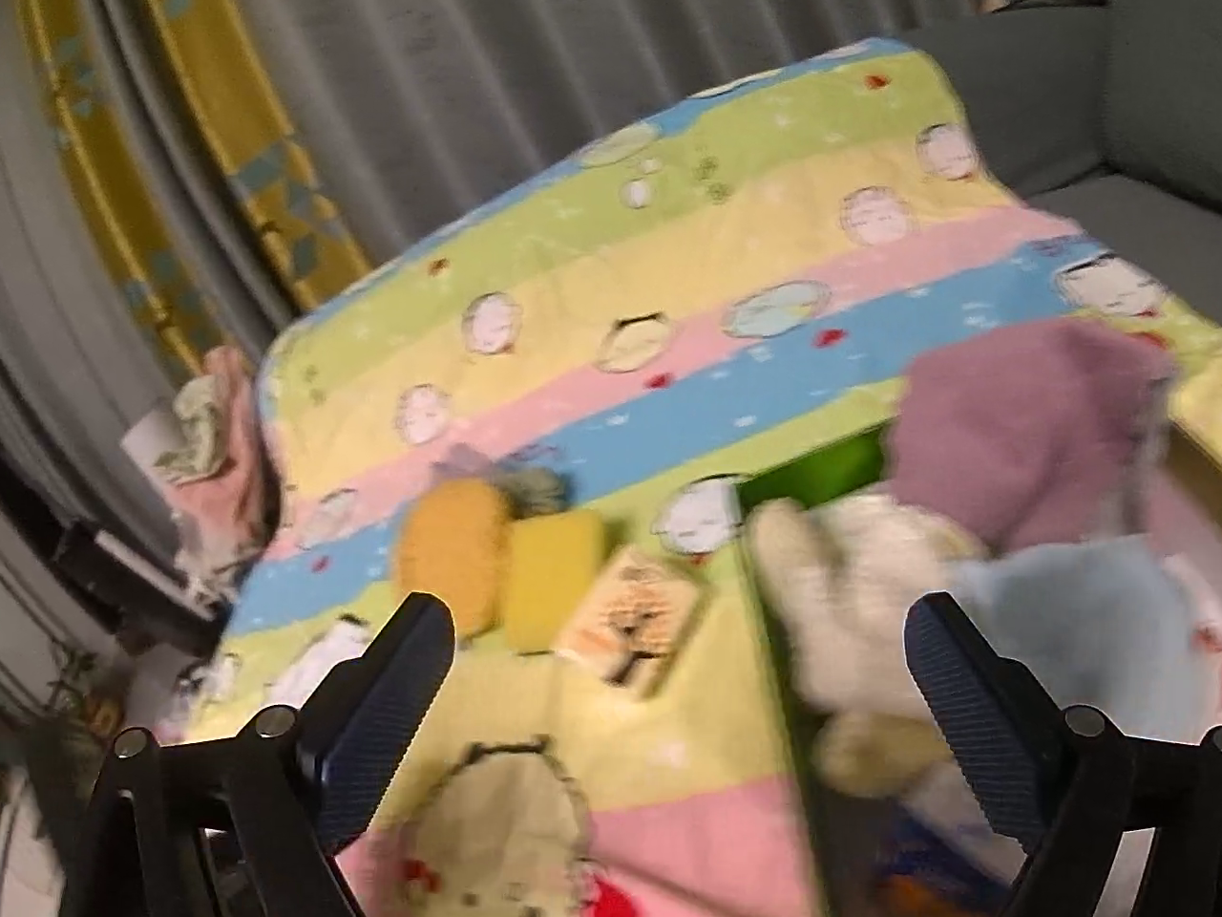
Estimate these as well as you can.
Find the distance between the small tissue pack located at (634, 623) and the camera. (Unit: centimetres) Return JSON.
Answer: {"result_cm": 30.0}
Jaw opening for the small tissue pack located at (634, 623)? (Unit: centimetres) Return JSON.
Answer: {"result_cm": 5.6}
